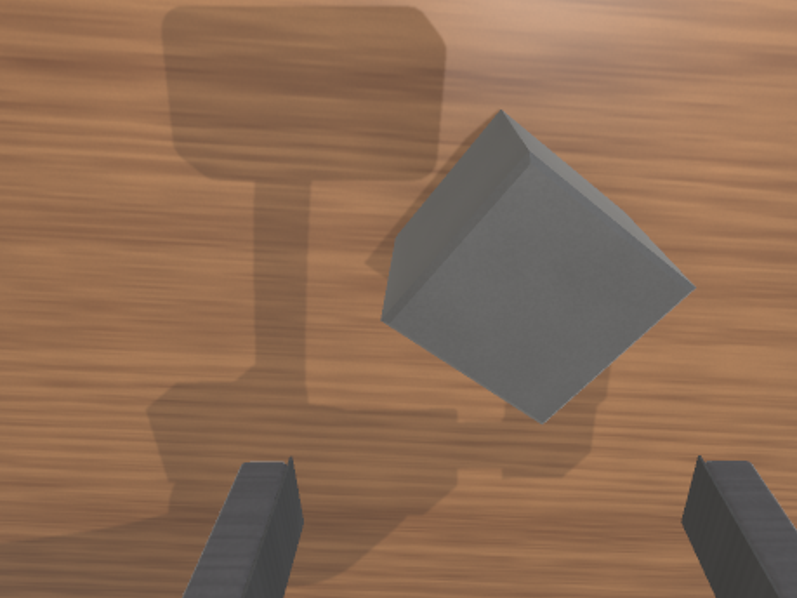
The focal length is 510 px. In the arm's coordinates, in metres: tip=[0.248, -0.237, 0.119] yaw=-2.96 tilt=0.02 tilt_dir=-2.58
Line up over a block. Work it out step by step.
Block: pixel (525, 273)
Spot straight below the gripper: (475, 345)
Offset right in the picture ≈ 0.005 m
Offset up in the picture ≈ 0.052 m
Picture right, in the arm's axes = (cos(yaw), sin(yaw)) = (cos(-2.96), sin(-2.96)) = (-0.984, -0.181)
Picture up, in the arm's axes = (-sin(yaw), cos(yaw)) = (0.181, -0.984)
Move = offset right * picture right + offset up * picture up = 0.005 * (-0.984, -0.181) + 0.052 * (0.181, -0.984) = (0.004, -0.052) m
Target = tip + move = (0.248, -0.237) + (0.004, -0.052) = (0.252, -0.289) m
Length of the move = sqrt(0.004^2 + (-0.052)^2) = 0.052 m
Lined up before the move (within 0.02 m)? 0.052 >= 0.02, so no
